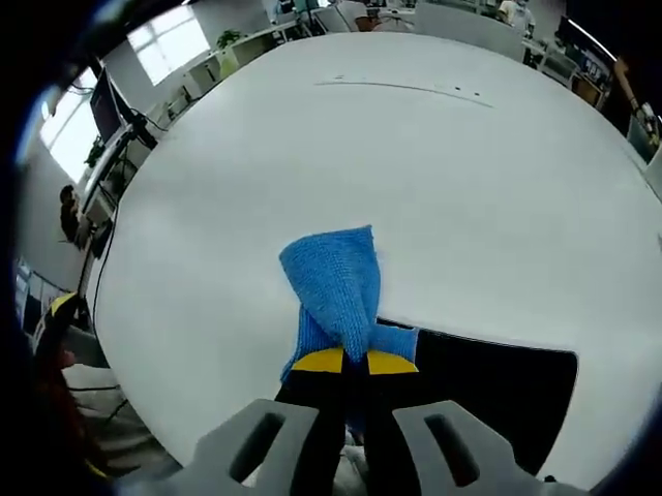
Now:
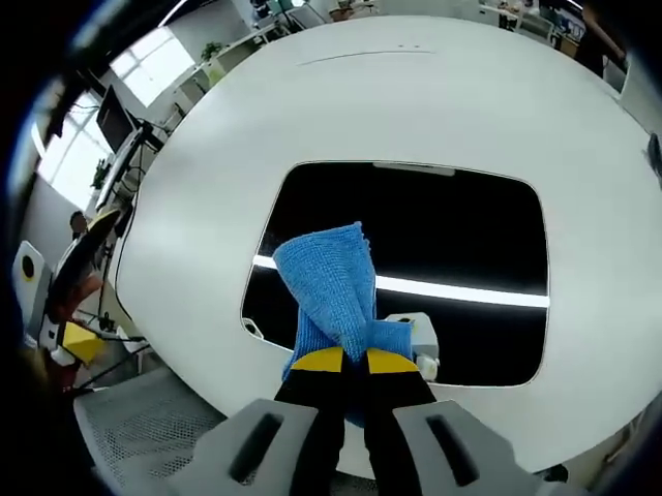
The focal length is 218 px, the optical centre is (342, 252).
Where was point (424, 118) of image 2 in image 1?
[499, 246]
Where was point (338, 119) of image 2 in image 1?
[389, 219]
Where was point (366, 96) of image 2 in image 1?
[427, 179]
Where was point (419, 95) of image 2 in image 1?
[492, 195]
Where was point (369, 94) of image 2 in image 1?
[431, 176]
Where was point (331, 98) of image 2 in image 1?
[376, 167]
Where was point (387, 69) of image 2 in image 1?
[447, 129]
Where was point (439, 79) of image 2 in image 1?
[509, 164]
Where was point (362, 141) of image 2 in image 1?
[424, 278]
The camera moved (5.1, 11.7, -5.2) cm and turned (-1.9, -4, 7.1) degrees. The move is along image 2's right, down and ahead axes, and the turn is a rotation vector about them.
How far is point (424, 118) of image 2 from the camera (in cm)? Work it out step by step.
Match in image 1: (499, 246)
Lens distortion: too large to triangulate
Estimated depth: about 18.9 cm
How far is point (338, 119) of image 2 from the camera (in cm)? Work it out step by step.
Match in image 1: (389, 219)
Lens distortion: too large to triangulate
Estimated depth: about 22.1 cm
